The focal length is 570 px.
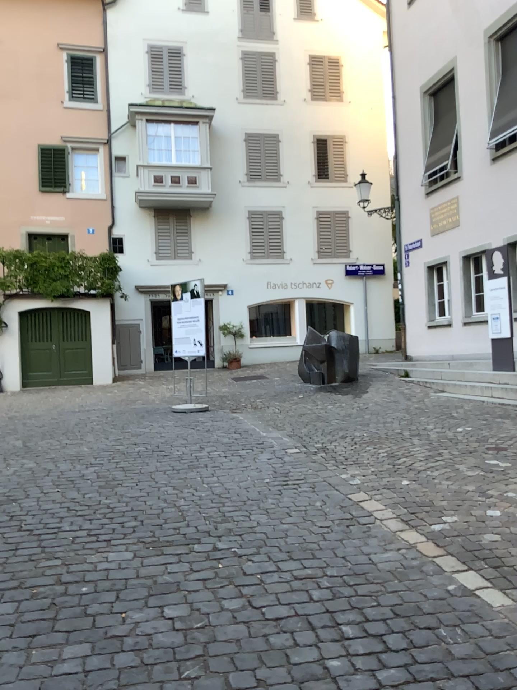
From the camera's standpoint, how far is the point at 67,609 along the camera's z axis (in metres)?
2.82

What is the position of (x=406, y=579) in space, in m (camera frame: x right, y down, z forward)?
(0.80, 1.30, 3.06)

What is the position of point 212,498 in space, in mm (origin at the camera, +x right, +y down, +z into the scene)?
(-360, 1299, 4609)

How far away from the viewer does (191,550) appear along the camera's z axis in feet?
11.5

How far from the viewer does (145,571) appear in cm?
322

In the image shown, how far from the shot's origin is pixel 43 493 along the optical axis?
16.2ft

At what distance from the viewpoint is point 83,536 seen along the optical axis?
3.79 m

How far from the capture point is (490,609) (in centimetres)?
273

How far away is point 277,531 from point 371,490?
3.62 ft

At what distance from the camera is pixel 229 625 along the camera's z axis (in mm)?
2617

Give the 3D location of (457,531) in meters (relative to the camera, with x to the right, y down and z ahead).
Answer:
(1.29, 1.24, 3.67)

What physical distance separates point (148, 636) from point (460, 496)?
2674mm

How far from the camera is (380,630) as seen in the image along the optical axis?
2566 mm

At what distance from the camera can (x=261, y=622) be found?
104 inches
